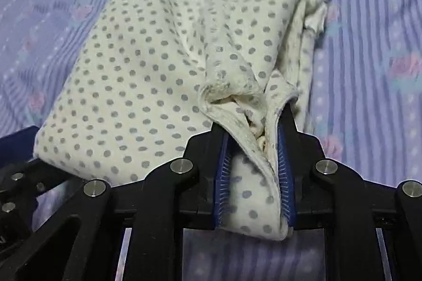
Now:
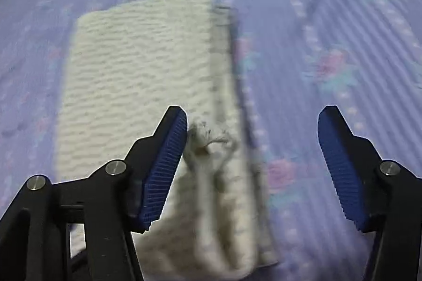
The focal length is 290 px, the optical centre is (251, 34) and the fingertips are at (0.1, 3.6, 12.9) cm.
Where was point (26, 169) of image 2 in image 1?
[49, 51]
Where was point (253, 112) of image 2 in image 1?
[319, 79]
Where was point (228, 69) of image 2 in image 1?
[308, 29]
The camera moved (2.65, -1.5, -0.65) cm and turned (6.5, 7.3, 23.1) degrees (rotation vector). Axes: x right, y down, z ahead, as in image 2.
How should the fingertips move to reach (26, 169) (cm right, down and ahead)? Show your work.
Match in image 1: (49, 51)
Lens distortion: too large to triangulate
Depth by eye ~ 17.2 cm
Right of the camera ~ -19.5 cm
Down from the camera ~ 11.6 cm
From the fingertips = (right, down, depth) - fingertips = (-19.5, 11.6, 17.2) - (0.1, 3.6, 12.9) = (-19.6, 8.0, 4.3) cm
Would closing now pinch that exact spot? no
